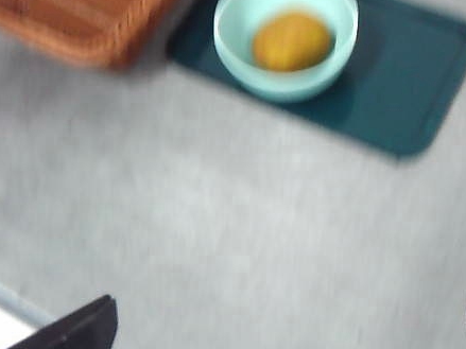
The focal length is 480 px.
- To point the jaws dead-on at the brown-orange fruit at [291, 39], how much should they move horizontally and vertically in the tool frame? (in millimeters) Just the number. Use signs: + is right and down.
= [-1, -48]
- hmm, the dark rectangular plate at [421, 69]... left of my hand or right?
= right
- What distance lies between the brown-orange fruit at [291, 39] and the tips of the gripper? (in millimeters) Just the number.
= 317
